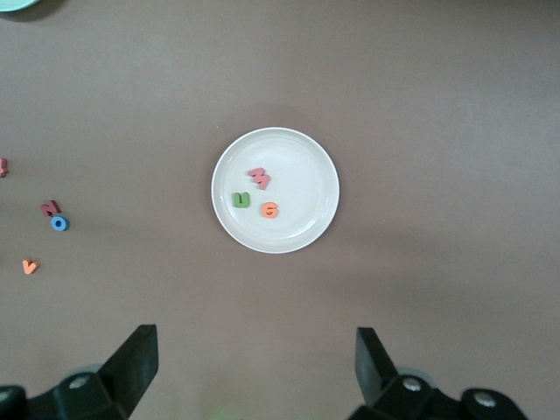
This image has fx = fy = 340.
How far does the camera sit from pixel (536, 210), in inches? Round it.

21 inches

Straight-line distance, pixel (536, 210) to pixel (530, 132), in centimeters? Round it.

13 centimeters

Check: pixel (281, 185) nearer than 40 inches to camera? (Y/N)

Y

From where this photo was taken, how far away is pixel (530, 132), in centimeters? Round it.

52 centimeters

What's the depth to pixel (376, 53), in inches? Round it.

20 inches

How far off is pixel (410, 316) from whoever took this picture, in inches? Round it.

23 inches

